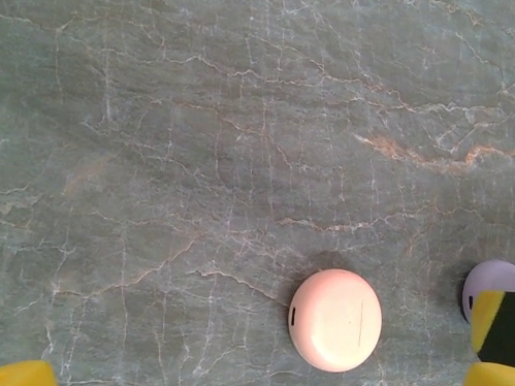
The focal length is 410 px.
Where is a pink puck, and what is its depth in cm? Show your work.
Location: (335, 320)
Edge pixels: (334, 268), (334, 372)
Span in pixels = 372 - 268 = 104 px
Physical span ≈ 4.9 cm
Depth = focal length * physical span / span in pixels = 410 * 4.9 / 104 = 19.3 cm
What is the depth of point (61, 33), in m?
0.164
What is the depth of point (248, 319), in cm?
19.3
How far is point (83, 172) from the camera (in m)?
0.165
